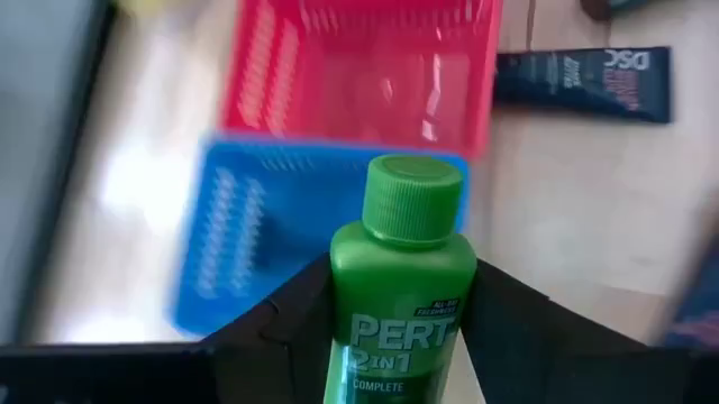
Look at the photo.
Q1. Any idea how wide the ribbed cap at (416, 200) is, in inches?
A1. approximately 0.9 inches

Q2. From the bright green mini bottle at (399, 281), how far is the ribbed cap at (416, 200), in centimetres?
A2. approximately 1.9 centimetres

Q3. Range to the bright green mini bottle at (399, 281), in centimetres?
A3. approximately 8.2 centimetres

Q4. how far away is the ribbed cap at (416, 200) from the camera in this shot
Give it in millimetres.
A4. approximately 80 millimetres

